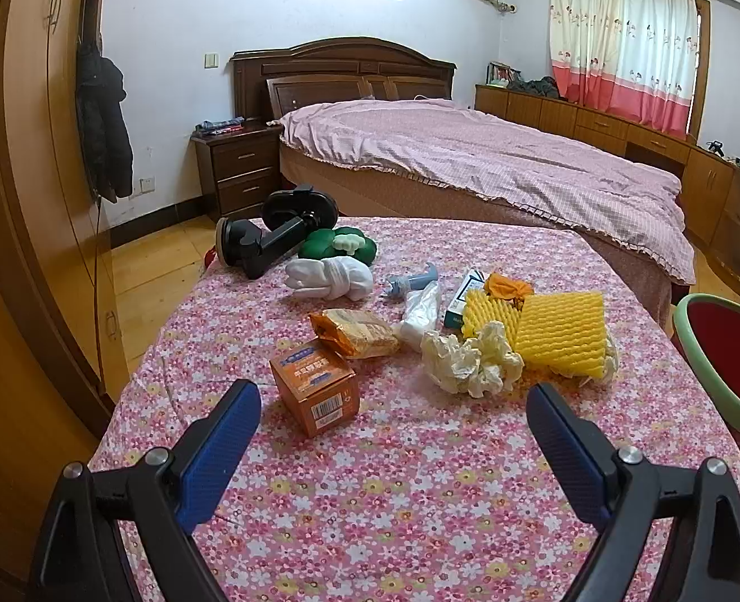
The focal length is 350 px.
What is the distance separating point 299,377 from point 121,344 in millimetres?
1146

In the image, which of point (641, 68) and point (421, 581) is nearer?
point (421, 581)

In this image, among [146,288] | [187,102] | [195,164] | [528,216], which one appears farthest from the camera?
[195,164]

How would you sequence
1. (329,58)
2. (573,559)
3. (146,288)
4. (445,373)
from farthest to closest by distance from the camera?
(329,58)
(146,288)
(445,373)
(573,559)

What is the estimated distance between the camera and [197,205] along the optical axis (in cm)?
191.3

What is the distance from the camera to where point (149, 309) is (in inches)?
48.46

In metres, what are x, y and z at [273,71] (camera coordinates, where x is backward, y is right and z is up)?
(-1.755, -0.633, 1.410)

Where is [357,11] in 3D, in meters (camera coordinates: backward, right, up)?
(-1.863, -0.137, 2.087)

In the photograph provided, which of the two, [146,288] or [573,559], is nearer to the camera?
[573,559]

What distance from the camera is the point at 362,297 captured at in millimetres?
356

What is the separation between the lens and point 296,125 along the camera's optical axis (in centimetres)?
167.9

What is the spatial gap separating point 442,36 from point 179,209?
267.1 cm

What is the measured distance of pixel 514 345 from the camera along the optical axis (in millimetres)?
255

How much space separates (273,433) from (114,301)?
141.7 centimetres

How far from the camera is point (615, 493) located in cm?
5.4

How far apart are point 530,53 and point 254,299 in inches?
155.39

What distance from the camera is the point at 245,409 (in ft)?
0.34

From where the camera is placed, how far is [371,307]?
0.35 m

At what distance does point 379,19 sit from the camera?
78.77 inches

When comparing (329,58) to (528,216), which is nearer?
(528,216)

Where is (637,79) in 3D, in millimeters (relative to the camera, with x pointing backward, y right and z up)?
(-1994, 2477, 2075)

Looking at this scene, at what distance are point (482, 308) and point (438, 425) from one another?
111 mm

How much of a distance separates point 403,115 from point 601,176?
1.26m
